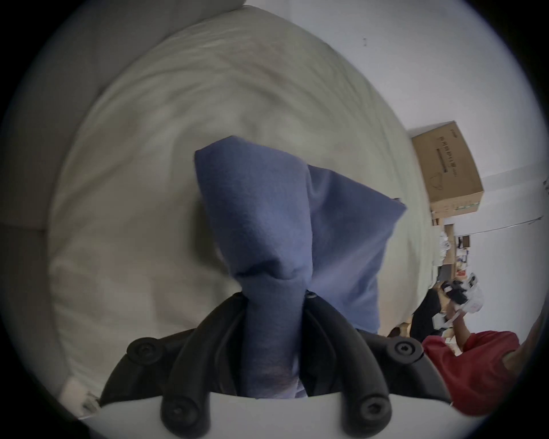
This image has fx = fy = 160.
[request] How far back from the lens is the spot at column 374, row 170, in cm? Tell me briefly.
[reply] The distance from the camera to the spot at column 374, row 170 is 29.9 cm.
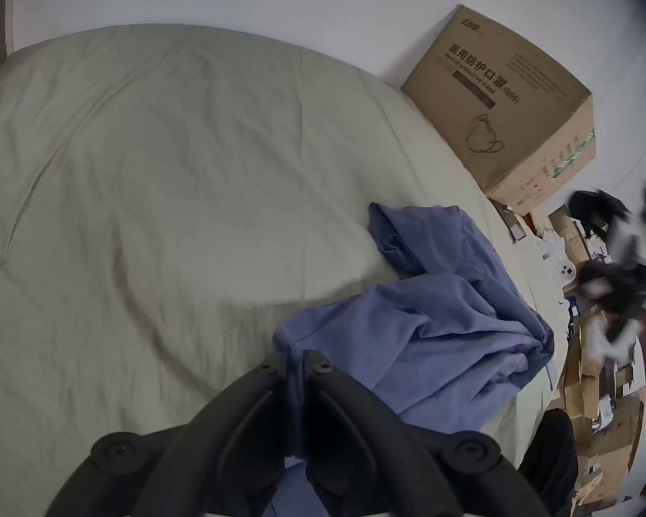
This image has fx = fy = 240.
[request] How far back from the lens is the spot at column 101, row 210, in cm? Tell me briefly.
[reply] The distance from the camera to the spot at column 101, row 210 is 13.7 cm.
